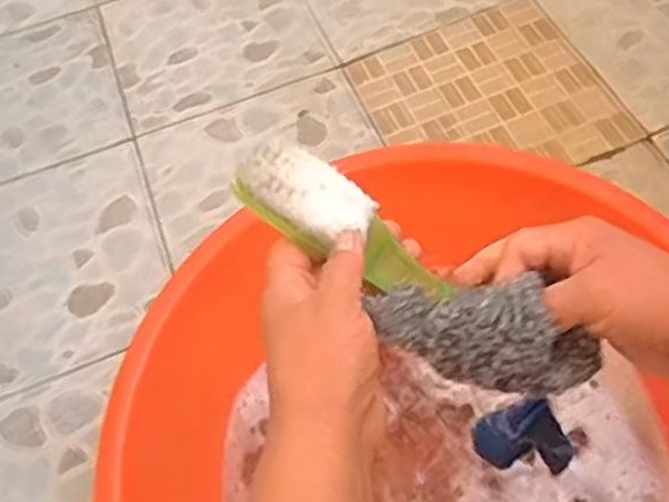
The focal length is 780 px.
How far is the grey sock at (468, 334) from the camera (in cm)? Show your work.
Edges: (363, 298), (602, 364)
Physical span ≈ 12.2 cm
Span in the image = √((602 - 363)² + (364 - 298)²) = 248 px
Depth = focal length × physical span / span in the image = 780 × 12.2 / 248 = 38.4 cm
